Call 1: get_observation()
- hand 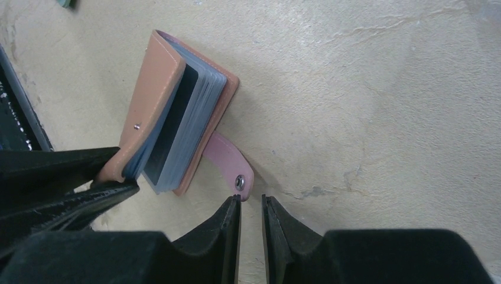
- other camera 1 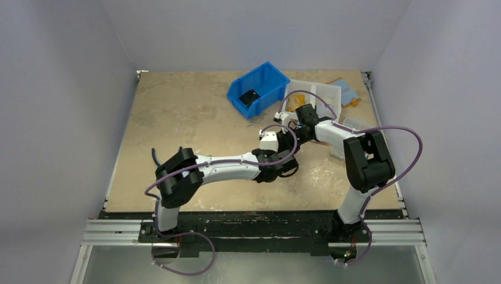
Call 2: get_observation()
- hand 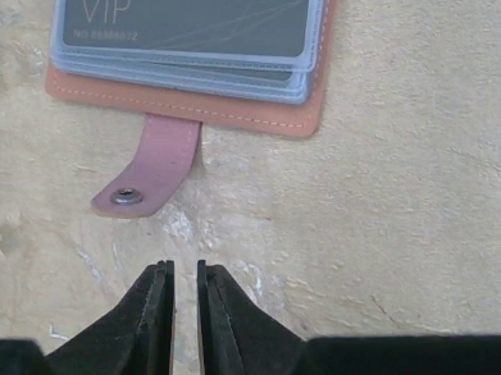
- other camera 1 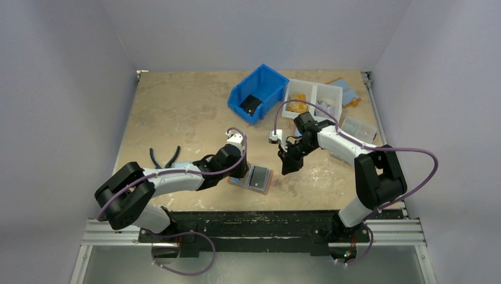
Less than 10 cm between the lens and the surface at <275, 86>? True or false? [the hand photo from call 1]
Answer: false
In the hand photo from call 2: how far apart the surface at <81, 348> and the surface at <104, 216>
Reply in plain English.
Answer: I get 13.5 cm.
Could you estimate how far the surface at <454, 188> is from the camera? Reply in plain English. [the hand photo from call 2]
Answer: Somewhere near 18.1 cm.
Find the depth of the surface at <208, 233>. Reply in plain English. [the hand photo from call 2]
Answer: Looks like 20.4 cm.
